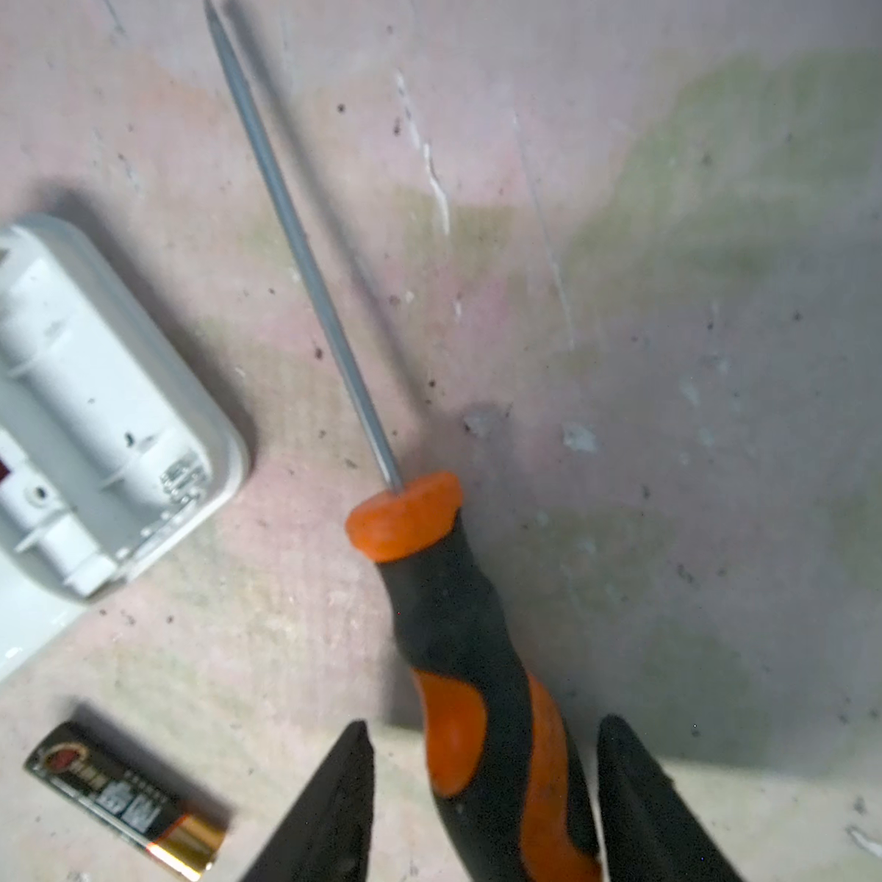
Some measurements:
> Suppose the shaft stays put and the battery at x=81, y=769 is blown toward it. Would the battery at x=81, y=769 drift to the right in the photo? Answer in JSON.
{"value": "yes"}
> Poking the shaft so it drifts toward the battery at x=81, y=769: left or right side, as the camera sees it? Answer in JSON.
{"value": "right"}
